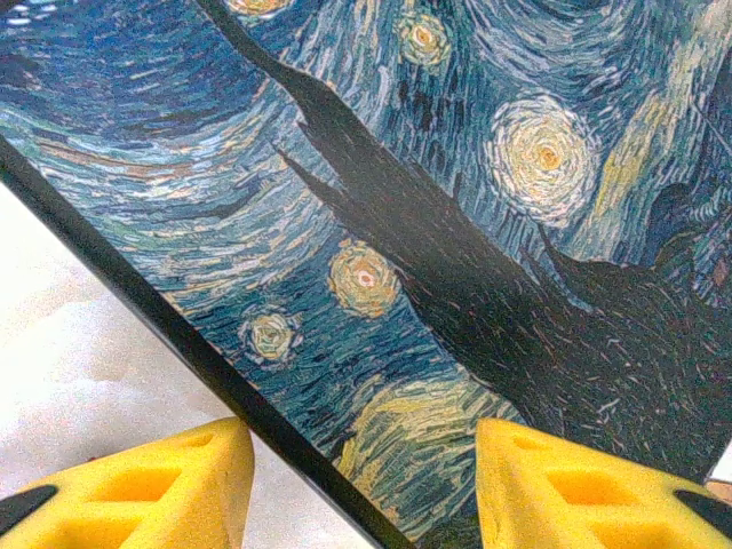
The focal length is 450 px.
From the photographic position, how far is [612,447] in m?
0.11

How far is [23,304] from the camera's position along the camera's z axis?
0.14 m

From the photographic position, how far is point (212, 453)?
0.07m

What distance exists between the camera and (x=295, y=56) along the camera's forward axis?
0.09m

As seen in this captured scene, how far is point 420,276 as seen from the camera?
0.307 ft

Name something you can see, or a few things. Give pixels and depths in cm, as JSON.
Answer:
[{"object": "box", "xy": [458, 229], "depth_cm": 9.7}]

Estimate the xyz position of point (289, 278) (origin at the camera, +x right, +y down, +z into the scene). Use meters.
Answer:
(-0.013, 0.000, 0.084)

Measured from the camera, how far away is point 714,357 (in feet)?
0.40

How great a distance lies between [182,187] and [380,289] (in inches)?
1.63

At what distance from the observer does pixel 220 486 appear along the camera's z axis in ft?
0.24

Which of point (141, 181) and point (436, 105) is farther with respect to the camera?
point (436, 105)

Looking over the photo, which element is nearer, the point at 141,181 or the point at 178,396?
the point at 141,181

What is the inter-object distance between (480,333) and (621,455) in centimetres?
5.2

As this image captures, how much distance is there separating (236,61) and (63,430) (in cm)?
12.9

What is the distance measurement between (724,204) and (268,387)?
13.3cm

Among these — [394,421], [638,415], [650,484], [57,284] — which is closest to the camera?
[650,484]

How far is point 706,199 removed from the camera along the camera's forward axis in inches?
4.84

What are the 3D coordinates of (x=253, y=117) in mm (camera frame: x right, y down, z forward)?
(-20, -30, 85)
